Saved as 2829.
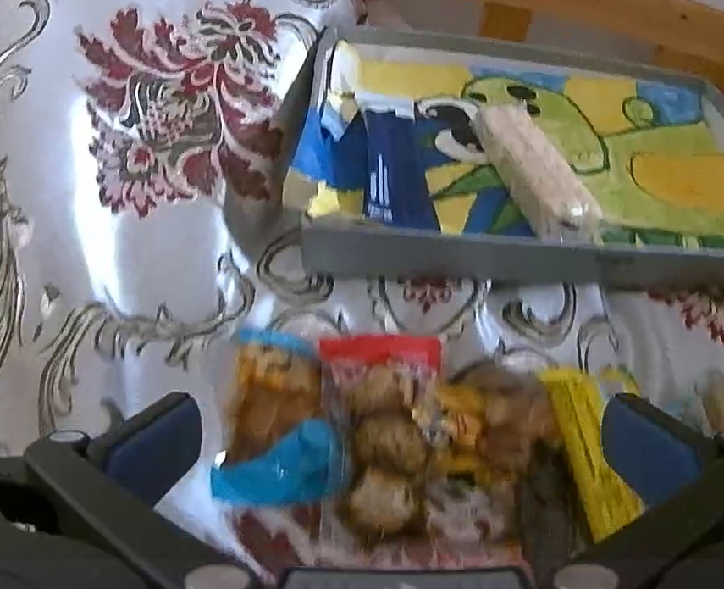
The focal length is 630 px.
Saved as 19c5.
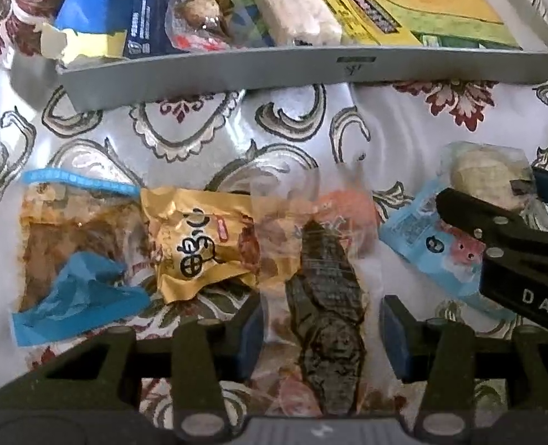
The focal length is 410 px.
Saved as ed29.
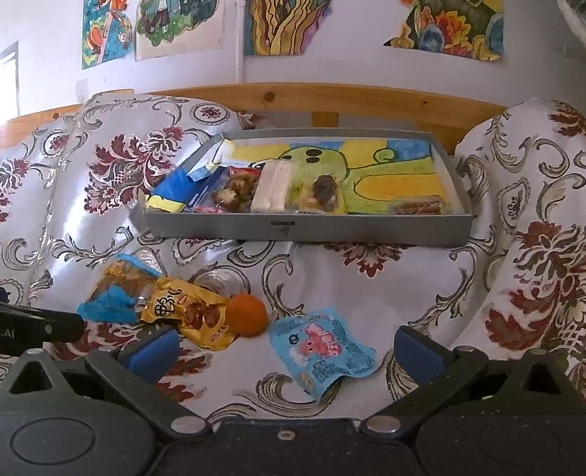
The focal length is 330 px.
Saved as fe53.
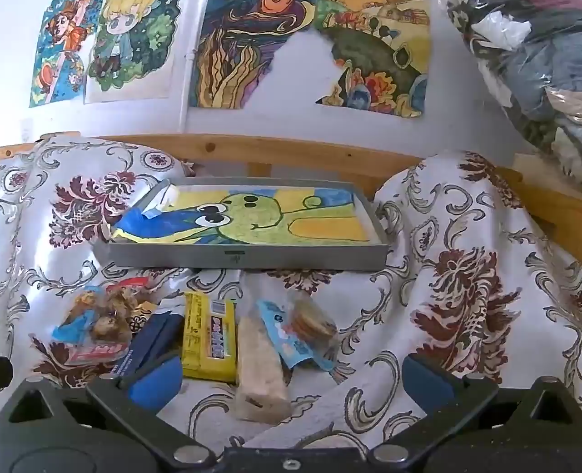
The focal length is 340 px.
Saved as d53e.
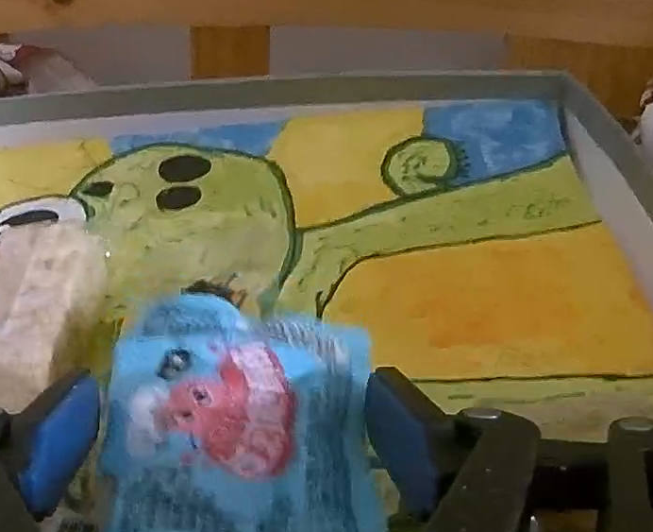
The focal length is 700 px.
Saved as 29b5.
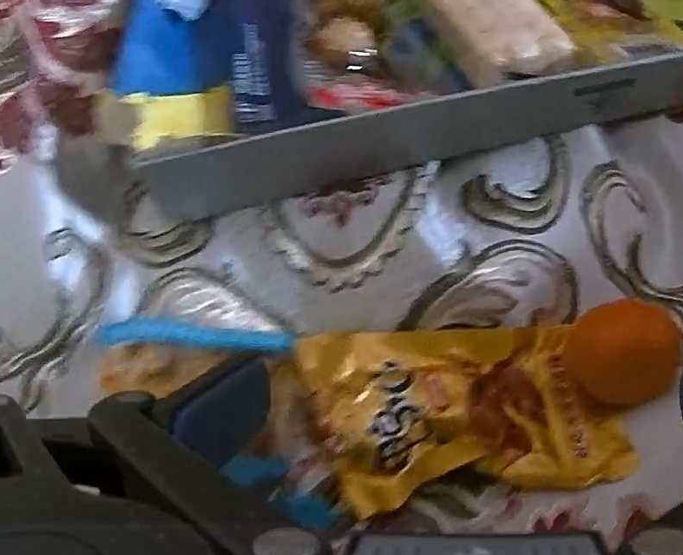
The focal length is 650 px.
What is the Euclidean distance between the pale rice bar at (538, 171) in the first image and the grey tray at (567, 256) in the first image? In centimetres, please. roughly 6.9 centimeters
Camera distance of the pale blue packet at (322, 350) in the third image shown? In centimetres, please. roughly 23.3 centimeters
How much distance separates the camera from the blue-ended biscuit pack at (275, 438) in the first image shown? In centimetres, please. roughly 25.9 centimeters
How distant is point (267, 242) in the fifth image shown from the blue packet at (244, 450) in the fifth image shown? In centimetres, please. roughly 15.1 centimeters
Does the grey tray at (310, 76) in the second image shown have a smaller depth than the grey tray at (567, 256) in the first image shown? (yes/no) yes
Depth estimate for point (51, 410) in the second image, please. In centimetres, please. roughly 5.9 centimeters
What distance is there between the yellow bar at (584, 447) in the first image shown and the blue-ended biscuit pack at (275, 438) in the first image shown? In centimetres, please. roughly 13.1 centimeters
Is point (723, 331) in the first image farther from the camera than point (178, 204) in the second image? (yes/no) yes
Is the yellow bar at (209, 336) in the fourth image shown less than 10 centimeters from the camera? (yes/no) no
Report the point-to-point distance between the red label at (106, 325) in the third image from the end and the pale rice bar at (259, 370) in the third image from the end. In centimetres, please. roughly 16.7 centimeters
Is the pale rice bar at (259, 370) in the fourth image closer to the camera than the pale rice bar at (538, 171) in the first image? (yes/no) yes
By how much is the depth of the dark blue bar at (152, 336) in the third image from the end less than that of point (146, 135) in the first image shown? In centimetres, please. 6.5 centimeters
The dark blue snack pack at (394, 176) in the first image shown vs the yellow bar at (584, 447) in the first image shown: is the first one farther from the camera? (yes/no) yes
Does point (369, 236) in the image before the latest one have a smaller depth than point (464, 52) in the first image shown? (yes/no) yes
